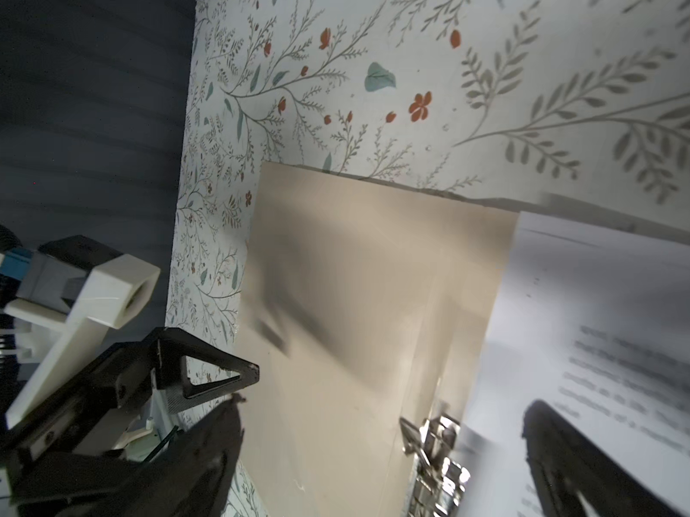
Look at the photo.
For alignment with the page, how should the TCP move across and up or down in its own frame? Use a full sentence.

You point straight at the page after moving 3.9 inches right and 0.6 inches up.

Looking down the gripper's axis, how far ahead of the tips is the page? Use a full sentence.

Counting only the direction the gripper points, the page is ahead of the jaw tips by 0.7 inches.

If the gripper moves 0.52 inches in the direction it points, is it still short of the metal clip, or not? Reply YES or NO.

YES.

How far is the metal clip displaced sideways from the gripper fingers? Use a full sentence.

The lateral shift required before the jaws line up with the metal clip is 1.2 inches right.

